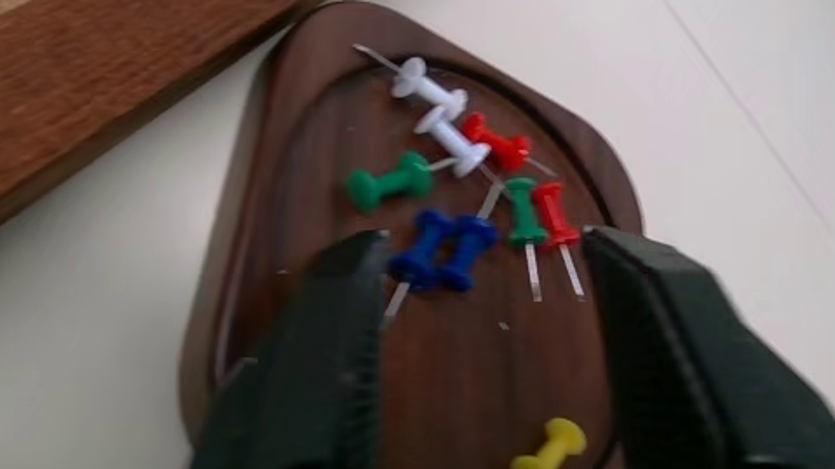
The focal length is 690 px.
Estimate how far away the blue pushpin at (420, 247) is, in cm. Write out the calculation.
Actual span ≈ 2.0 cm
Opposite edges: (399, 309), (433, 212)
Span in pixels = √((433 - 399)² + (309 - 212)²) = 103 px
Depth = focal length · actual span / span in pixels = 690 · 2.0 / 103 = 13.4 cm
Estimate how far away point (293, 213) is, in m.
0.11
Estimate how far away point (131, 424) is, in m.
0.09
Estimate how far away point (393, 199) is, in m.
0.13
